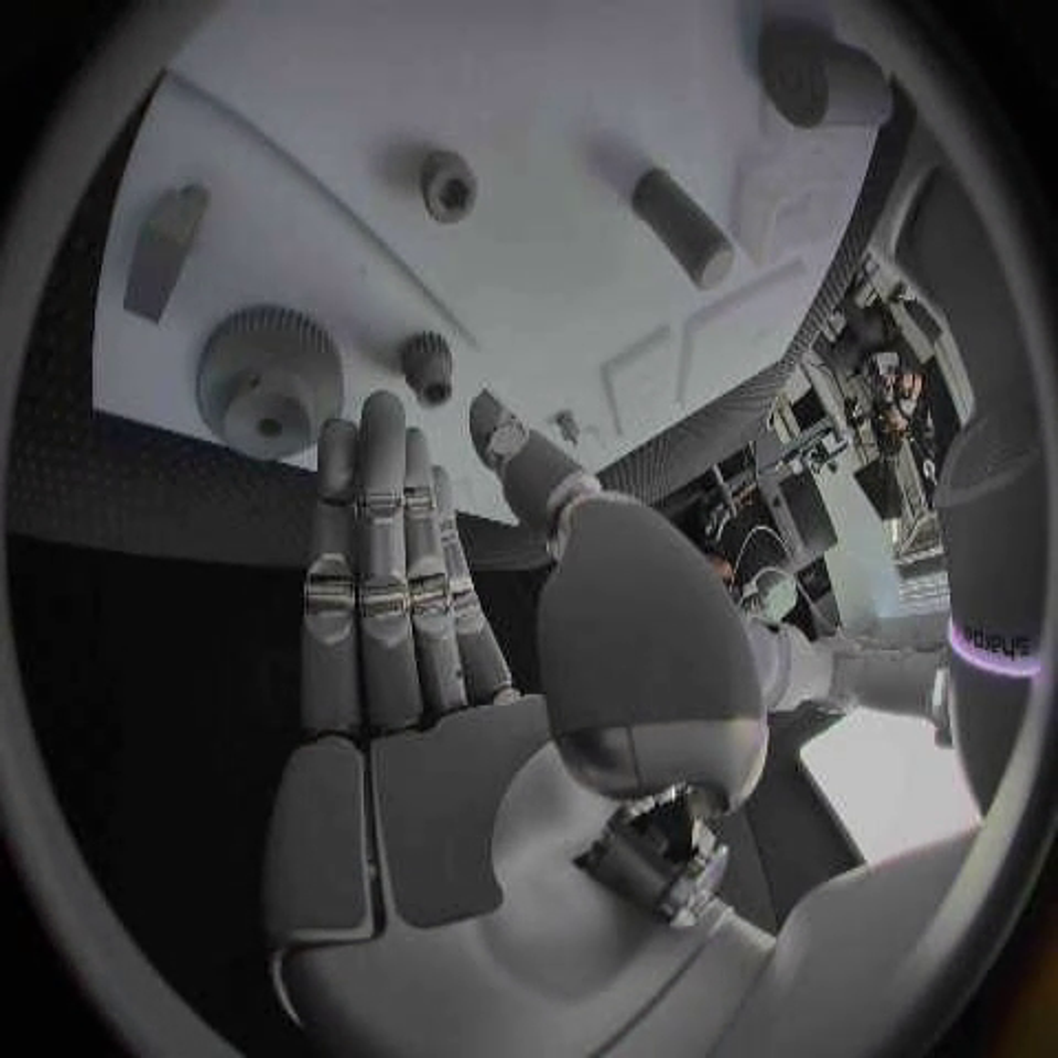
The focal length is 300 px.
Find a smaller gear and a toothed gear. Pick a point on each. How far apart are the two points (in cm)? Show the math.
Smaller gear: at (428, 360), depth ~ 11.1 cm
Toothed gear: at (265, 391), depth ~ 7.1 cm
Difference across the image ~ 4.8 cm
Depth difference = 11.1 - 7.1 = 4.0 cm
Distance = sqrt(difference across the image**2 + depth difference**2) = sqrt(4.8**2 + 4.0**2) = 6.2 cm
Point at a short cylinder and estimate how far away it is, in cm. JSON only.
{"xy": [682, 228], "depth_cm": 6.6}
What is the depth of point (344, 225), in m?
0.062
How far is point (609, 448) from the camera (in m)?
0.304
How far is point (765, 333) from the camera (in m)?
0.194
